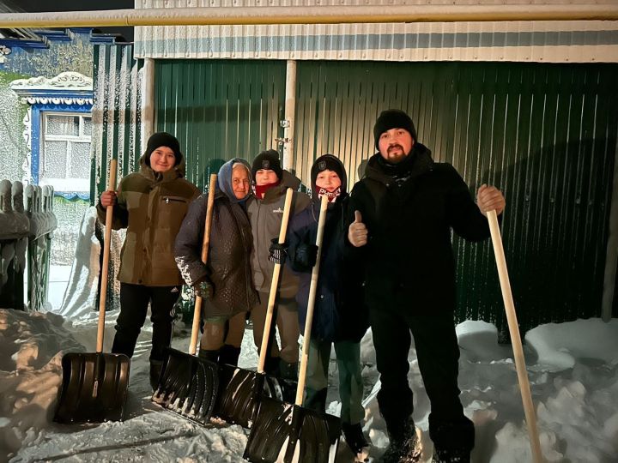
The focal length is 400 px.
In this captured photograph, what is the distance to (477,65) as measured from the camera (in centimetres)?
429

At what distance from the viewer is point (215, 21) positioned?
3.02 metres

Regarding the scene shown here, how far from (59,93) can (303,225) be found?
5.78 metres

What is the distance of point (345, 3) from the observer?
14.2 ft

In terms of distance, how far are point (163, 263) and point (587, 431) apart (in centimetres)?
281

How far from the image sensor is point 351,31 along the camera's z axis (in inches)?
170

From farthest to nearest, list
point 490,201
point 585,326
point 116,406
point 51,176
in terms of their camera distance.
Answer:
point 51,176 → point 585,326 → point 116,406 → point 490,201

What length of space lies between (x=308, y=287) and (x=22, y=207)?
132 inches

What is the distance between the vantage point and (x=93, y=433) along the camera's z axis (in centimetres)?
249

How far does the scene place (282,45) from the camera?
442cm

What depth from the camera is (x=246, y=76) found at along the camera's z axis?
457 cm

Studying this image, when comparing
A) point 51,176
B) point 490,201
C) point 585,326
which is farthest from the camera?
point 51,176

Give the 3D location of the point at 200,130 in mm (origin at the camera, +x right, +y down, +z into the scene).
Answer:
(-1248, -1159, 4641)

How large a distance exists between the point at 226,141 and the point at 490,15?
292 centimetres

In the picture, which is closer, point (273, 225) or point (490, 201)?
point (490, 201)

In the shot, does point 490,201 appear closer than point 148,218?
Yes

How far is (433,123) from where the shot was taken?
14.3ft

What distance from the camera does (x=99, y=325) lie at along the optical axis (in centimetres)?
295

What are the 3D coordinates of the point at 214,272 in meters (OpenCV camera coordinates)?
(-0.65, 0.28, 2.77)

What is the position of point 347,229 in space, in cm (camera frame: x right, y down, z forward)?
(20, -1, 213)

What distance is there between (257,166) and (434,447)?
1991 millimetres

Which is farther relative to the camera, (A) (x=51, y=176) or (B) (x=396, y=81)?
(A) (x=51, y=176)

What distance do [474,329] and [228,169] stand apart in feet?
9.85
